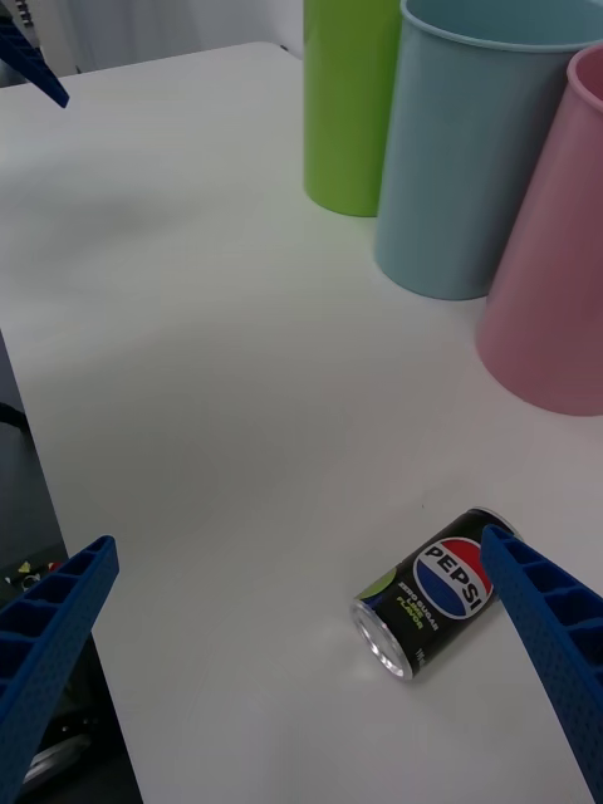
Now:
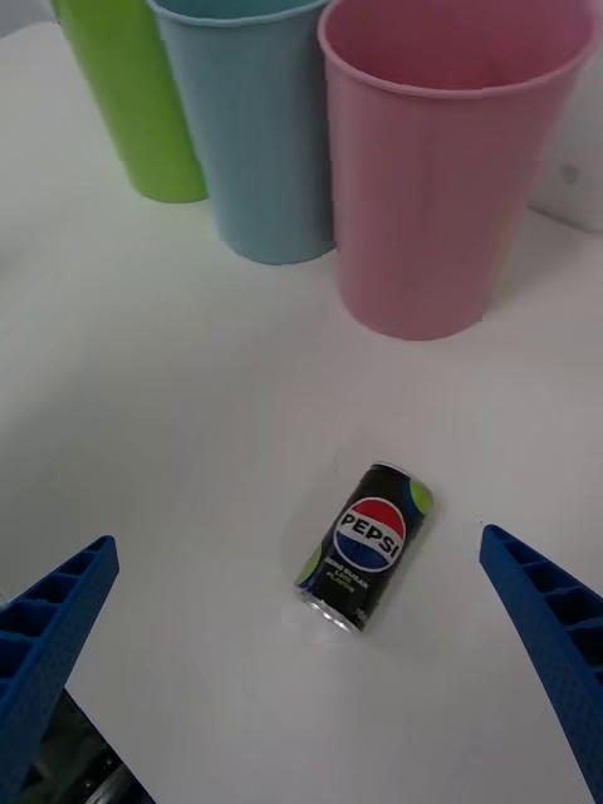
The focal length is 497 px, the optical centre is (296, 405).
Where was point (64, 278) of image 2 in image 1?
[217, 246]
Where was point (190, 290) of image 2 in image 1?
[329, 292]
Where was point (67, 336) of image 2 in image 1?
[202, 294]
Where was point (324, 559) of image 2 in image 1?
[398, 583]
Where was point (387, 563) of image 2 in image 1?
[465, 613]
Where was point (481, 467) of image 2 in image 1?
[584, 560]
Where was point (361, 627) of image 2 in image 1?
[415, 671]
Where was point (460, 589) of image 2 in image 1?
[528, 680]
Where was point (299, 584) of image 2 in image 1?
[363, 598]
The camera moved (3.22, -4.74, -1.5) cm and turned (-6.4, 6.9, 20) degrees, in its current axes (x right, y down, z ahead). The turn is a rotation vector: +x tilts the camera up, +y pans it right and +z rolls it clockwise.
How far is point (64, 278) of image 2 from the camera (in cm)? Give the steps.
In image 1: (217, 246)
Lens distortion: small
Without the rotation = (217, 246) rotated by (6.4, -6.9, -20) degrees = (87, 228)
Parallax in y = 228 - 278 = -50 px
Pixels from centre = 228 - 405 = -177 px
Depth = (focal length · move down - pixels from centre · move ahead) / parallax = (497 · (-4.74) - (-177) · (-1.5)) / (-50) = (-2355.78 - 265.5) / (-50) = -2621.28 / (-50) = 52.4 cm
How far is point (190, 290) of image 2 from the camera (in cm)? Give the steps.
In image 1: (329, 292)
Lens distortion: small
Without the rotation = (329, 292) rotated by (6.4, -6.9, -20) degrees = (218, 238)
Parallax in y = 238 - 290 = -52 px
Pixels from centre = 238 - 405 = -167 px
Depth = (focal length · move down - pixels from centre · move ahead) / parallax = (497 · (-4.74) - (-167) · (-1.5)) / (-52) = (-2355.78 - 250.5) / (-52) = -2606.28 / (-52) = 50.1 cm
